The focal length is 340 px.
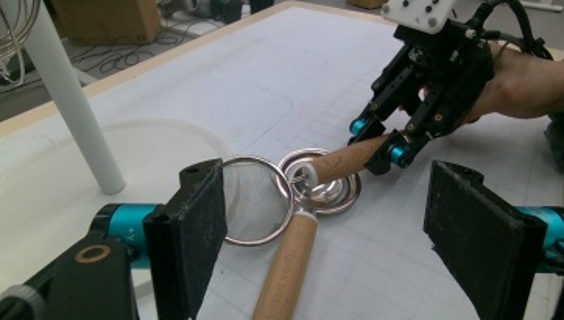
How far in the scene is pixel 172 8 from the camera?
2.460 meters

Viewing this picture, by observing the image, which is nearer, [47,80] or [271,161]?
[47,80]

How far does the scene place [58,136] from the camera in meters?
0.364

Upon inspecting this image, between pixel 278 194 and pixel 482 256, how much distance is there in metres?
0.221

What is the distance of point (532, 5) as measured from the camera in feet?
9.069

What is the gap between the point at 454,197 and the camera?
0.284 feet

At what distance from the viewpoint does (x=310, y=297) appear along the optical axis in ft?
0.720

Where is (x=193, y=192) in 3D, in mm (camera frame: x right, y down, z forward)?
(-21, 8, 80)

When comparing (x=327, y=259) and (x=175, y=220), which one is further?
(x=327, y=259)

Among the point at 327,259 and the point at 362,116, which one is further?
the point at 362,116

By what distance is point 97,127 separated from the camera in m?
0.251

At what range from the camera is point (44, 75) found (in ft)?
0.709

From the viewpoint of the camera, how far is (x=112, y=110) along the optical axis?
404 mm

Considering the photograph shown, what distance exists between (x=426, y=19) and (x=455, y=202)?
184mm

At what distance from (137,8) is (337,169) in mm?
2220

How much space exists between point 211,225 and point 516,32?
9.474ft

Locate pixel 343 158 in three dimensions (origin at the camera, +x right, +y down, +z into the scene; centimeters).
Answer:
(5.0, -0.1, 27.2)
